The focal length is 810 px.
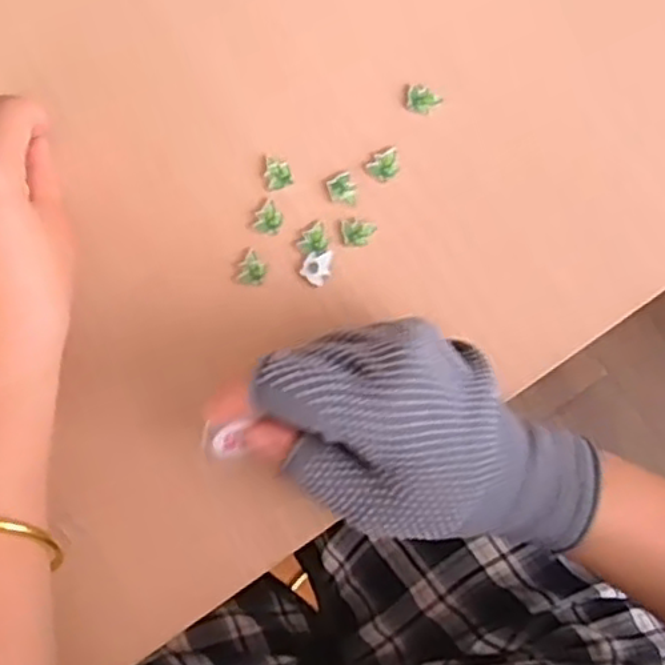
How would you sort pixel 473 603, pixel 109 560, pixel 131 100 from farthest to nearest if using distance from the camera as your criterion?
pixel 473 603 → pixel 131 100 → pixel 109 560

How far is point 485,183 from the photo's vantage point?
394mm

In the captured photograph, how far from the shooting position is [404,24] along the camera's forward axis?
1.318ft

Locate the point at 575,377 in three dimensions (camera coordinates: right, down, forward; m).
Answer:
(0.334, 0.063, 1.121)

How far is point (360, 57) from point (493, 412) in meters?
0.190

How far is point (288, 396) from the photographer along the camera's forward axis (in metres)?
0.291

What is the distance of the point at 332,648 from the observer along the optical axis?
0.549 metres

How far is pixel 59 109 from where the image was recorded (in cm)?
39.0

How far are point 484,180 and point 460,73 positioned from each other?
0.055 m

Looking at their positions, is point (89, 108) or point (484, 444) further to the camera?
point (89, 108)

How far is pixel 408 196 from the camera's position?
38.8 cm

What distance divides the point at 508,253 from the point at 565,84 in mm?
90

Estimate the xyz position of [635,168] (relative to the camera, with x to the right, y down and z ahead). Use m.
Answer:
(0.147, -0.079, 0.395)

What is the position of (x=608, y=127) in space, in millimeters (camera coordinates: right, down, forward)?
(135, -100, 397)

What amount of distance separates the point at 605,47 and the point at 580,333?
0.144 meters

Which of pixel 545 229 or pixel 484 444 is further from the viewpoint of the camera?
pixel 545 229

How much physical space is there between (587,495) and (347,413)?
0.107m

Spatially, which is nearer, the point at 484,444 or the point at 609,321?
the point at 484,444

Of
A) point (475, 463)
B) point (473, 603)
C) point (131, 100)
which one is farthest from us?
point (473, 603)

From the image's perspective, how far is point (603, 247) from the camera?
0.389 meters

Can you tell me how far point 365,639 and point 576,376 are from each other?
679mm

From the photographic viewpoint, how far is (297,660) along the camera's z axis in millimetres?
544

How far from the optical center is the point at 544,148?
396 mm
